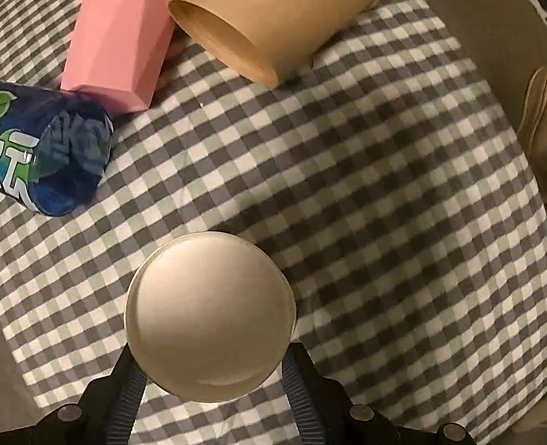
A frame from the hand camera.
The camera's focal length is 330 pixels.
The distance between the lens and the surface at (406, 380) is 0.169m.
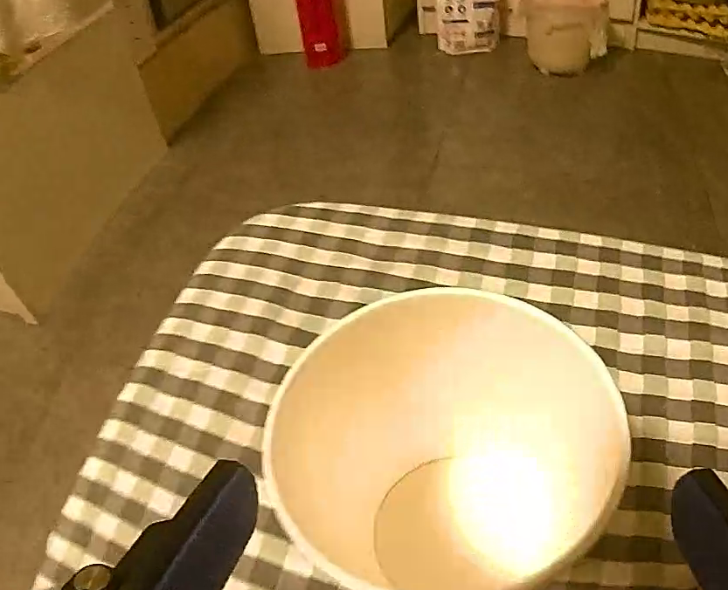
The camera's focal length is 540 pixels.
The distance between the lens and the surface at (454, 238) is 0.248m.
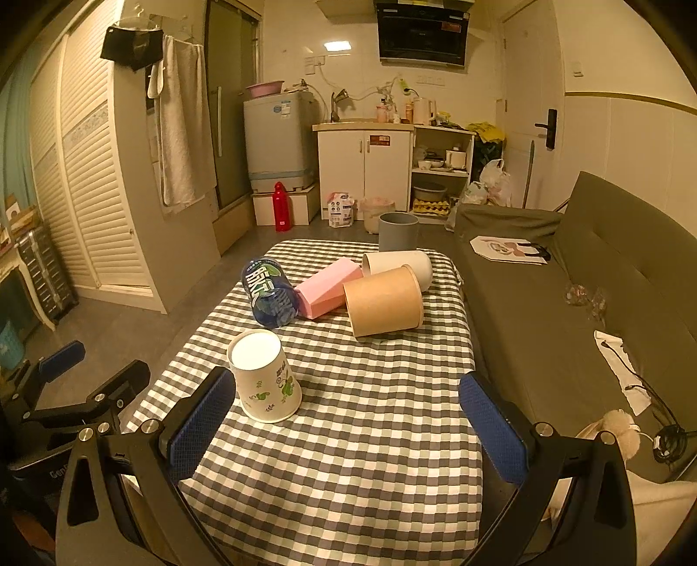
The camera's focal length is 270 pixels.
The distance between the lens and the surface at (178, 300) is 1.267m.
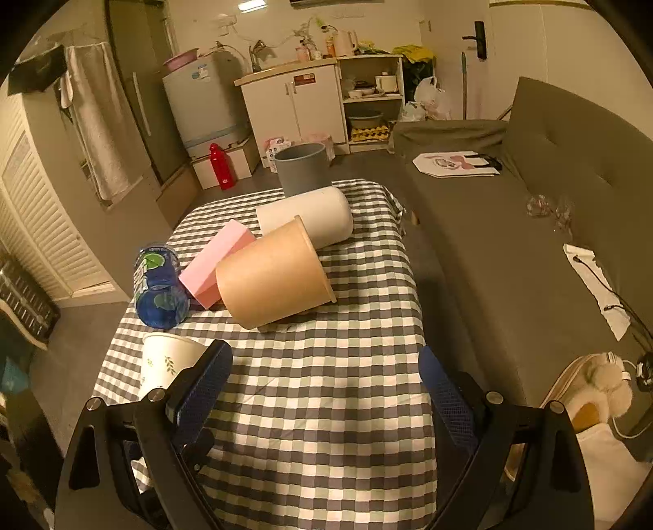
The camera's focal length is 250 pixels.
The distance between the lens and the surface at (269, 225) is 0.257m.
